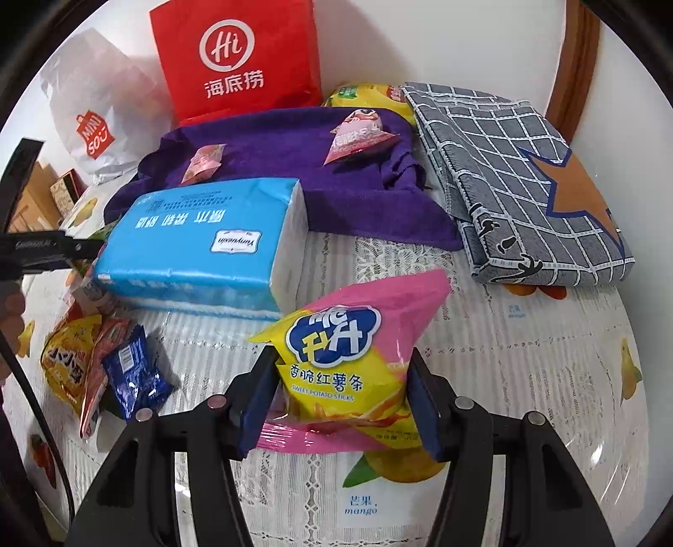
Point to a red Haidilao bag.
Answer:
(240, 59)

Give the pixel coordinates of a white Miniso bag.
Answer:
(93, 110)

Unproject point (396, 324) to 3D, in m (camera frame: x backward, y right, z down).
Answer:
(-0.101, 0.022, 0.015)

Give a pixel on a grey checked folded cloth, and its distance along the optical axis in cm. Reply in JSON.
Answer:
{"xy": [526, 177], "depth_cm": 22.9}

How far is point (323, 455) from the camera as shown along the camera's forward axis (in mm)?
121

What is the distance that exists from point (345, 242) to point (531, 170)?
263mm

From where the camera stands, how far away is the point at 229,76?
0.801 ft

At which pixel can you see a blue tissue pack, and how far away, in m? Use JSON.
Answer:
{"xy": [198, 248], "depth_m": 0.127}

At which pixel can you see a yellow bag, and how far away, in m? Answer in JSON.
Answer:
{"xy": [370, 95], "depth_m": 0.301}

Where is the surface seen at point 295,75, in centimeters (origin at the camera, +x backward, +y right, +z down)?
(-25.1, -6.0, -27.4)

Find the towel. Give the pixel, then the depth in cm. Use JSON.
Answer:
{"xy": [295, 168], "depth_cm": 25.5}

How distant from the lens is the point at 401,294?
0.11 meters

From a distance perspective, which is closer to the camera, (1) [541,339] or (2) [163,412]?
(2) [163,412]

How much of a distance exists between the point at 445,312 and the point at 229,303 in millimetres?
139

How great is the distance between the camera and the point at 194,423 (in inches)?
2.43

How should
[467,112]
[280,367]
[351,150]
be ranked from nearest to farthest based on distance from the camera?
[280,367] < [351,150] < [467,112]

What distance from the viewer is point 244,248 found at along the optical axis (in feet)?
0.41

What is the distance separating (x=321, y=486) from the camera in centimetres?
10.9

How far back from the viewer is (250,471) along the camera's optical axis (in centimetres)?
11.2

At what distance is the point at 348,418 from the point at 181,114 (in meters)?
0.46

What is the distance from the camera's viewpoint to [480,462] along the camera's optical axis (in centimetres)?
4.9

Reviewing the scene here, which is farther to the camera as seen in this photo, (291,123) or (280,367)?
(291,123)

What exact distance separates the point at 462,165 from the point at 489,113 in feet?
0.70
